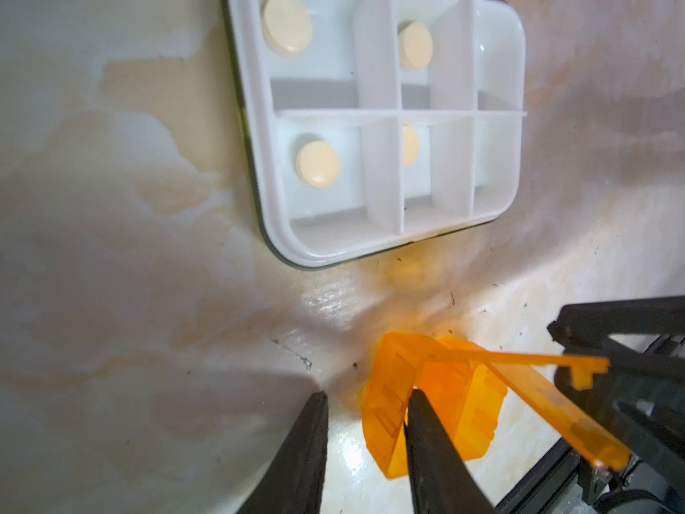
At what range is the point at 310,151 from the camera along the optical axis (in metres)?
0.074

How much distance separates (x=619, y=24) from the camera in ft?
0.481

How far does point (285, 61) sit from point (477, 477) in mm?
205

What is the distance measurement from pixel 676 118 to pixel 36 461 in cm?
38.8

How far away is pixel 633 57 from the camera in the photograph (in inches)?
6.30

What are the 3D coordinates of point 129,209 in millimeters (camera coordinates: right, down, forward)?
(-46, -10, 66)

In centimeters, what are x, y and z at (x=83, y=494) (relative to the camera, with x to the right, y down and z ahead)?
(-6.0, 5.2, 7.3)

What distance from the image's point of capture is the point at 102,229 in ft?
0.212

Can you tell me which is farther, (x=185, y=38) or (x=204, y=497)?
(x=204, y=497)

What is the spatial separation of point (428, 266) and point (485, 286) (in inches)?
1.57

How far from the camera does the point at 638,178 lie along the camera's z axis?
193mm

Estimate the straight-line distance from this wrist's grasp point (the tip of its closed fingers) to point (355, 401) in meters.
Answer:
0.011

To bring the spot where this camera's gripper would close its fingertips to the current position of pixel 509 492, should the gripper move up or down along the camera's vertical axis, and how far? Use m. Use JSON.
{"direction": "down", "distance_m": 0.095}

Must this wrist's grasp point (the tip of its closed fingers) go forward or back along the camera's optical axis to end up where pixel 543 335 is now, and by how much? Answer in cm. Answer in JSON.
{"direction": "forward", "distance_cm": 7.0}

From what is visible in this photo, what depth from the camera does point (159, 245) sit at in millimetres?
70

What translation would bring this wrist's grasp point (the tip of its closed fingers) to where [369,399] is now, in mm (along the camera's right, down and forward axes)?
(3, -1, 7)

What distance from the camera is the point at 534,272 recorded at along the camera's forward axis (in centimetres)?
14.9

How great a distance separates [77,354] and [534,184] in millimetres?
175

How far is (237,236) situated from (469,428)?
10.6cm

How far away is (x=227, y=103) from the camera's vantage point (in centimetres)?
7.0

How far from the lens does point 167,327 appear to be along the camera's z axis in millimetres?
74

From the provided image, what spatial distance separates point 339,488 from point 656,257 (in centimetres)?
32.4

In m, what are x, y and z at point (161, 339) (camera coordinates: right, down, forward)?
(-0.044, 0.019, 0.074)

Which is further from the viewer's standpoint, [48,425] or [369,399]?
[369,399]

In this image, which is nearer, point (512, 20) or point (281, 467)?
point (281, 467)
